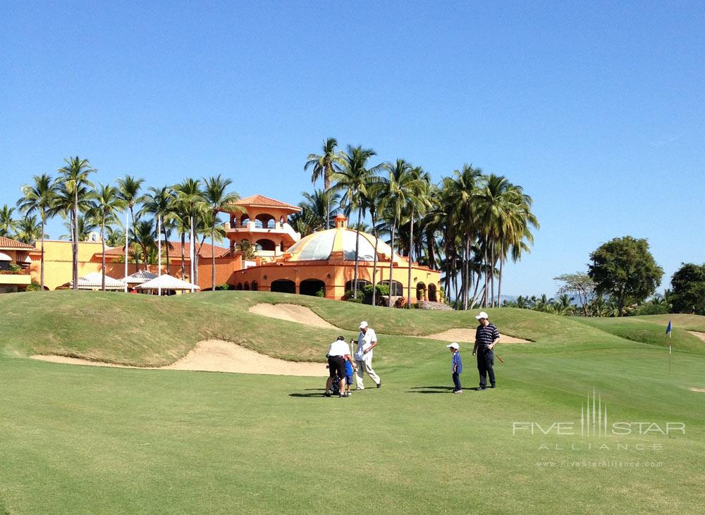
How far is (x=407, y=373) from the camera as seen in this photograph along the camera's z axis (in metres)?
28.0

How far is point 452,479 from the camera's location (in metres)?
9.82

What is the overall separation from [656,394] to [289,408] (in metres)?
11.2

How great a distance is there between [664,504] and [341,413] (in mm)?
8623

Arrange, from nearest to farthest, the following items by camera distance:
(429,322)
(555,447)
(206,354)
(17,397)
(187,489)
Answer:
(187,489), (555,447), (17,397), (206,354), (429,322)

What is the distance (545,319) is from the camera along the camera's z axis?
52156 millimetres

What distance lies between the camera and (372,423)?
14.7 metres

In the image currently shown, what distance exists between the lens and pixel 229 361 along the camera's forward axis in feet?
113

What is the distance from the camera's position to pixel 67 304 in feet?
119

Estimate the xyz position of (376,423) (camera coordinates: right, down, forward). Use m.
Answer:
(0.50, 3.54, 14.71)

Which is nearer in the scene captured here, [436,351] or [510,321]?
[436,351]

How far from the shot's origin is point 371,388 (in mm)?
22344

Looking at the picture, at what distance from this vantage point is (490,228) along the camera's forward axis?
7638 cm

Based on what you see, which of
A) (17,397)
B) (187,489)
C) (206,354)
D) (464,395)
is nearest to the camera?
(187,489)

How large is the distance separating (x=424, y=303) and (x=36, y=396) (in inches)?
2414

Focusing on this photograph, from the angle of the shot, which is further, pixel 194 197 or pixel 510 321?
pixel 194 197

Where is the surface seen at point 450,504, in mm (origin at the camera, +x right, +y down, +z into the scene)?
(1256, 3160, 8797)

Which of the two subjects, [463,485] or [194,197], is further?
[194,197]

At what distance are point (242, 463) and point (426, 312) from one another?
45367 mm

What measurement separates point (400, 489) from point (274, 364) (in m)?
25.3

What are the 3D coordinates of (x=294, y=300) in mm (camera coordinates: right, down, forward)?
(-4549, 3363, 53875)

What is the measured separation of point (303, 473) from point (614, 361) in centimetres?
3035

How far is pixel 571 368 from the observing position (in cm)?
2650
